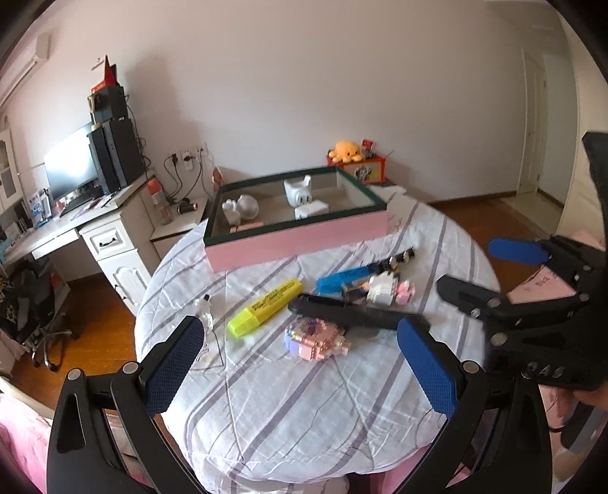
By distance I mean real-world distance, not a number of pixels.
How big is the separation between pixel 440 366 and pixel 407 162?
1830mm

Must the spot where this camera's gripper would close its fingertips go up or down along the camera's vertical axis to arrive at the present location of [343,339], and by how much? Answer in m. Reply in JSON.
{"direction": "down", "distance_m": 0.049}

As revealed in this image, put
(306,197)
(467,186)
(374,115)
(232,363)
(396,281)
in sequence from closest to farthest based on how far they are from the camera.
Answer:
1. (232,363)
2. (396,281)
3. (306,197)
4. (374,115)
5. (467,186)

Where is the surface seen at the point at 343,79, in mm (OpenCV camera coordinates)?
(279, -1062, 1154)

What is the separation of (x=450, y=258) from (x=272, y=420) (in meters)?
0.313

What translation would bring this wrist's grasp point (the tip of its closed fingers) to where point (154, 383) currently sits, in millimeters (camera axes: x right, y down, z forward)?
(-50, 11, -71)

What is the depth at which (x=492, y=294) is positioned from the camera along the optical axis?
0.091m

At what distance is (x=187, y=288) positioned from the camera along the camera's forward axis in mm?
309

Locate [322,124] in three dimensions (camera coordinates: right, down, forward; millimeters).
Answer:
(152, -779, 1305)

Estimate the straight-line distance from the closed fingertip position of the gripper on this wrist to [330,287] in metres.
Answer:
0.152

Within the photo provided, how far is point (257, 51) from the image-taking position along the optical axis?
0.968 metres

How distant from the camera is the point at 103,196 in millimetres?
894

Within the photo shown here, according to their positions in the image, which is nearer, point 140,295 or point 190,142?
point 140,295

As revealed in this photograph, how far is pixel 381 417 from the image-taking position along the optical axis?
0.150 metres

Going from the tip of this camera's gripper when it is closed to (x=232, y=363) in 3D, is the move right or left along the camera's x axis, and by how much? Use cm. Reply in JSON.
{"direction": "left", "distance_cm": 6.6}

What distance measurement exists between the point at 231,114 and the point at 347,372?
54.64 inches

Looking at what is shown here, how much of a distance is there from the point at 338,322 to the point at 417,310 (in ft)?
0.317

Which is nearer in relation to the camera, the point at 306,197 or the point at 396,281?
the point at 396,281

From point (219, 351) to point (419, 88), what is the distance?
1.905 metres

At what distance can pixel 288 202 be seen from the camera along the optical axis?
18.10 inches

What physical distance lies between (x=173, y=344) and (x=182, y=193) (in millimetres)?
1477

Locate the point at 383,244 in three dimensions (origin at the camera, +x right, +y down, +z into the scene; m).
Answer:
(0.132, -0.008, 0.347)

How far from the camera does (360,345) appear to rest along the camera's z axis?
214mm

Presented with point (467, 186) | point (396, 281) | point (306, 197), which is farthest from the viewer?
point (467, 186)

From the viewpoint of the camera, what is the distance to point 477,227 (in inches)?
62.14

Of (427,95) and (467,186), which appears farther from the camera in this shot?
(467,186)

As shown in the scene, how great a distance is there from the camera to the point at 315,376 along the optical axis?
0.632 ft
